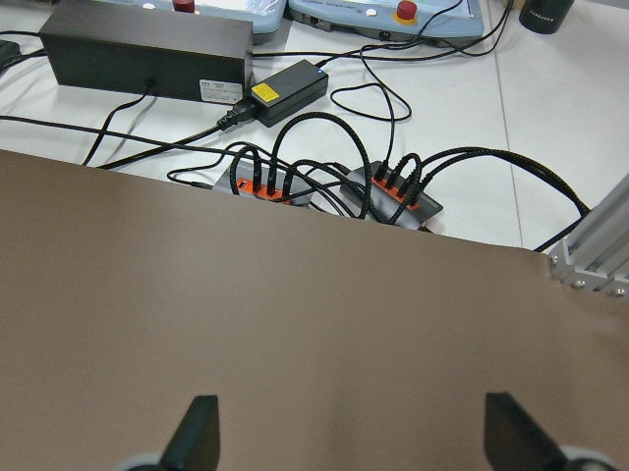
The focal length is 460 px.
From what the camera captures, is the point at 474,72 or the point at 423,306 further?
the point at 474,72

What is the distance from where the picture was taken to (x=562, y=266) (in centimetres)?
36.5

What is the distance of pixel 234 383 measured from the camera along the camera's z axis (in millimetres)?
293

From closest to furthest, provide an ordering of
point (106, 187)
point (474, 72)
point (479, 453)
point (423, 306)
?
point (479, 453)
point (423, 306)
point (106, 187)
point (474, 72)

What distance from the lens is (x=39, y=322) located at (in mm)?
301

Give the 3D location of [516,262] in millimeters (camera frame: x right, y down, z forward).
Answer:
(169, 21, 384)

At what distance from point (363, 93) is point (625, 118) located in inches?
14.89

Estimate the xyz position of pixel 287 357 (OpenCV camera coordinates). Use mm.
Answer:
(-18, 81, 309)

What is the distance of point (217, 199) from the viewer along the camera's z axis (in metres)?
0.381

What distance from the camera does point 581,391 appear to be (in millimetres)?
321

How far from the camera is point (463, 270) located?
37.3 centimetres

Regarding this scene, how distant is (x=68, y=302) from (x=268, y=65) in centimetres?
41.6

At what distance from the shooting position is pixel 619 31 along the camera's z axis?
0.791 m

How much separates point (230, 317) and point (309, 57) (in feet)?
1.423

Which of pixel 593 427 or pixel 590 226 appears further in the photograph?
pixel 590 226

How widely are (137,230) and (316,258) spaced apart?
0.141m

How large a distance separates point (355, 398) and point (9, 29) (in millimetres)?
624

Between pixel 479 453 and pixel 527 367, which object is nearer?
pixel 479 453

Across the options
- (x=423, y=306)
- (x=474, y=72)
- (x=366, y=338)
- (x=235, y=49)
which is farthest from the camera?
(x=474, y=72)

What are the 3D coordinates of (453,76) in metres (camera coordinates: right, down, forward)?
(0.197, -0.231, 0.651)

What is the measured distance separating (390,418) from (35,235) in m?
0.285

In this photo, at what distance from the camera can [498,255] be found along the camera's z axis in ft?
1.267

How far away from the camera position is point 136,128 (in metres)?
0.507
